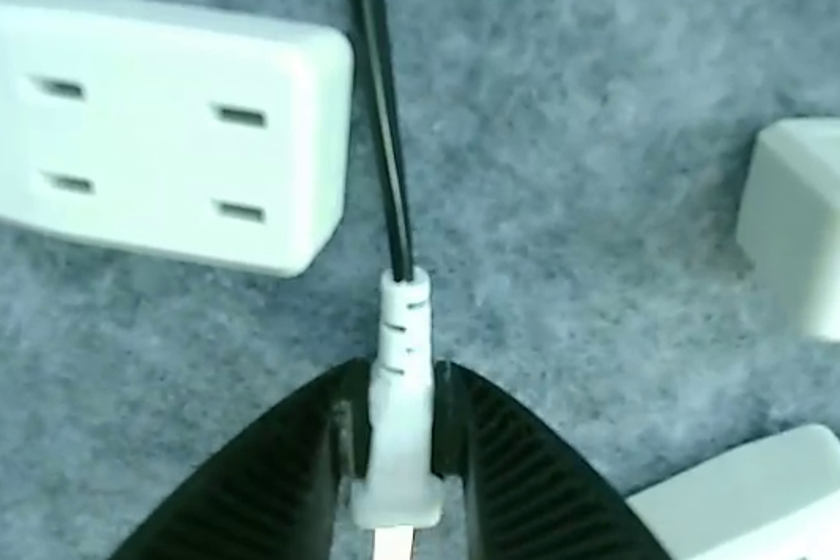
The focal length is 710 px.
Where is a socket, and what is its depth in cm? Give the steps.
Pixel: (134, 131)
Endpoints: (112, 247), (149, 0)
Size in pixels = sqrt((149 - 112)**2 + (247 - 0)**2) = 250 px
Physical size ~ 3.3 cm
Depth = focal length * physical size / size in pixels = 710 * 3.3 / 250 = 9.4 cm
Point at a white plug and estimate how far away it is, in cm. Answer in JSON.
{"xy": [397, 421], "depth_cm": 11.2}
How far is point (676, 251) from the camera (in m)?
0.117
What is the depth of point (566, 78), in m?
0.106
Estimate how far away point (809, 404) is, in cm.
12.9
